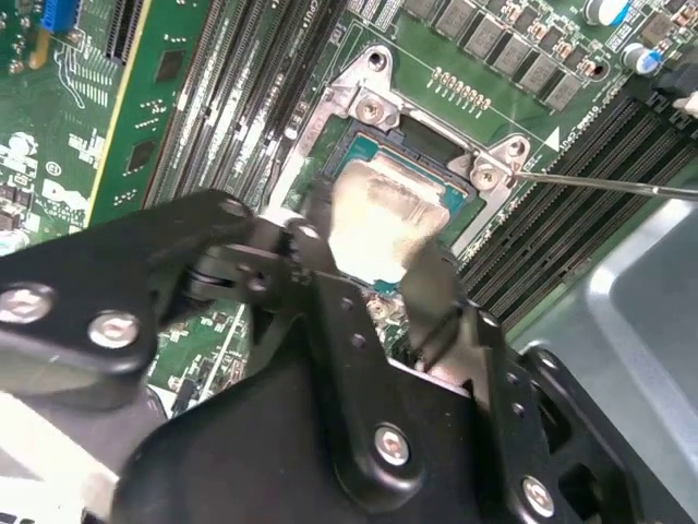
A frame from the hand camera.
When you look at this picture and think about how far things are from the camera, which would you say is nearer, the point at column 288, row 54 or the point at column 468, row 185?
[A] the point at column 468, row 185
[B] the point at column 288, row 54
[B]
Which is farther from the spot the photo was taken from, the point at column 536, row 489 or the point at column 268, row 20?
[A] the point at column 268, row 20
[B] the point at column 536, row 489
[A]
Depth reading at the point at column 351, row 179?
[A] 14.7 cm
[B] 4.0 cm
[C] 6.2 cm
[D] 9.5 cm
[A]
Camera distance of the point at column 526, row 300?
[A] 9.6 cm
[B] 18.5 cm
[B]
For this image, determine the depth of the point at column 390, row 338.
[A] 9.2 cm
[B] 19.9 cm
[B]
